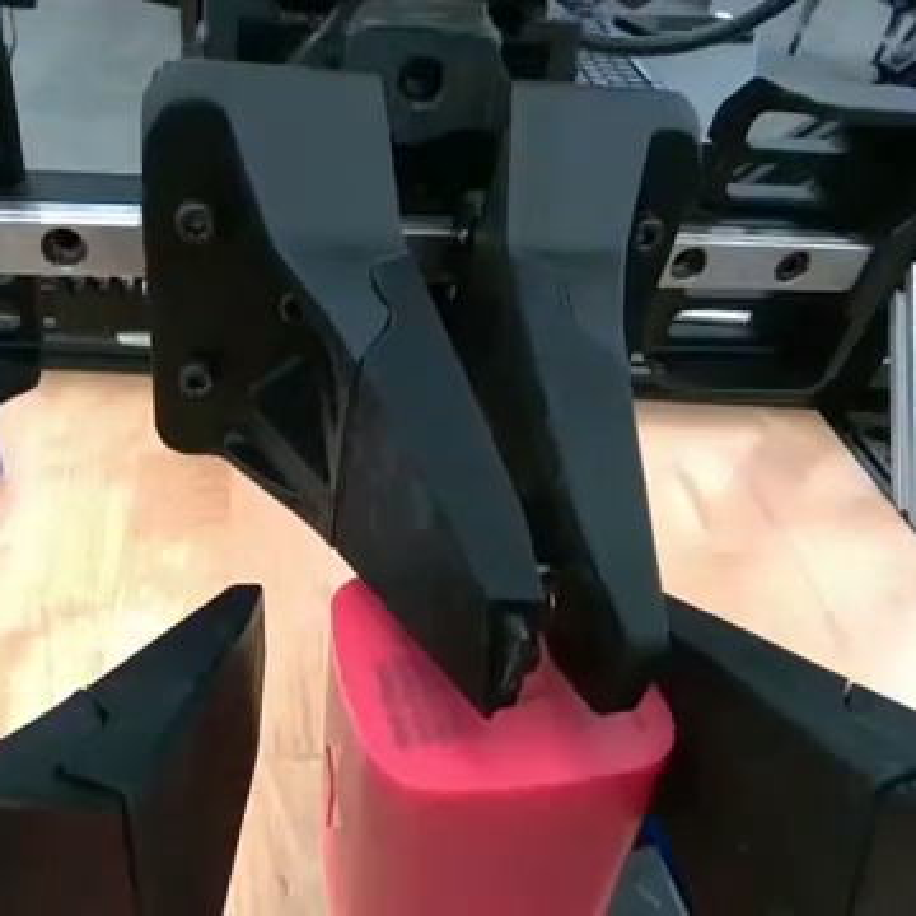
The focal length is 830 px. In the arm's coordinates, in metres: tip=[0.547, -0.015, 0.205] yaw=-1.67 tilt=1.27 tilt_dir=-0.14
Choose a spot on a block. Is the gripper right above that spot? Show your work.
Block: at (499, 790)
Spot straight below the gripper: (429, 610)
Error right in the picture ~ 0.002 m
Error up in the picture ~ -0.032 m
Picture right, in the arm's axes = (cos(yaw), sin(yaw)) = (cos(-1.67), sin(-1.67)) = (-0.099, -0.995)
Picture up, in the arm's axes = (-sin(yaw), cos(yaw)) = (0.995, -0.099)
Move = error right * picture right + error up * picture up = 0.002 * (-0.099, -0.995) + (-0.032) * (0.995, -0.099) = (-0.032, 0.001) m
New position = tip + move = (0.547, -0.015) + (-0.032, 0.001) = (0.515, -0.014) m
Distance to move = sqrt((-0.032)**2 + 0.001**2) = 0.032 m
Lined up (within 0.02 m)? 0.032 >= 0.02, so no
